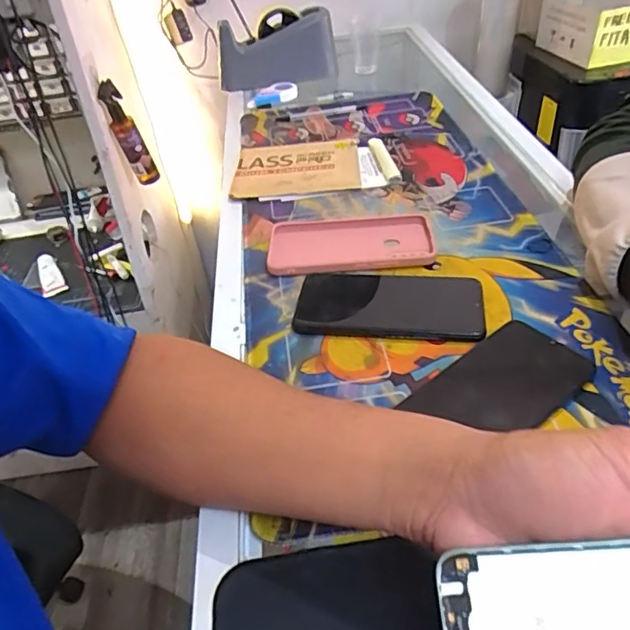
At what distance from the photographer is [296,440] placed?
283 mm

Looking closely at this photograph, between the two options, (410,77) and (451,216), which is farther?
(410,77)

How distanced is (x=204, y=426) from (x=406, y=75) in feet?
2.950

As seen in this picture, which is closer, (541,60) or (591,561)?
(591,561)

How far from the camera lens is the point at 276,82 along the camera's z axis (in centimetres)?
86.6

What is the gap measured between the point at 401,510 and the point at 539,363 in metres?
0.203

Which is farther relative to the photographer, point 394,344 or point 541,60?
point 541,60

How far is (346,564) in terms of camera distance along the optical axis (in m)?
0.310

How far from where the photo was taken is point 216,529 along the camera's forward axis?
0.334m

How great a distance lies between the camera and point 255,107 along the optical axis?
81.3 cm

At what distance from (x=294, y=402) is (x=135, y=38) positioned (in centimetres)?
100.8

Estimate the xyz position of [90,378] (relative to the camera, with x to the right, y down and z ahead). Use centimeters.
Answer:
(-12.7, 3.6, 30.5)

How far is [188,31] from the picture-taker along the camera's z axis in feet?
3.280

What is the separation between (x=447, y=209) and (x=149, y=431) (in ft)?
1.295

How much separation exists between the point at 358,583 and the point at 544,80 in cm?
101.2

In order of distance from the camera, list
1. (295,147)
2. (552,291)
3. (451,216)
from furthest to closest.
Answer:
(295,147) → (451,216) → (552,291)

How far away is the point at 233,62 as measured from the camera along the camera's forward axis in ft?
2.815

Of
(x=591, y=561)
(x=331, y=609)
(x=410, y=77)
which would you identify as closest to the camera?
(x=591, y=561)

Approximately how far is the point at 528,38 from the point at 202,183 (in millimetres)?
764

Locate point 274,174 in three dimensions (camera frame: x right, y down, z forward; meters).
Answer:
(-0.050, -0.171, 0.658)

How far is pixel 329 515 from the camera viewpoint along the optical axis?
28.2cm

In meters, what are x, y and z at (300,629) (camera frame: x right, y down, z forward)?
(-0.007, 0.166, 0.285)

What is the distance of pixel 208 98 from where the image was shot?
1108 mm
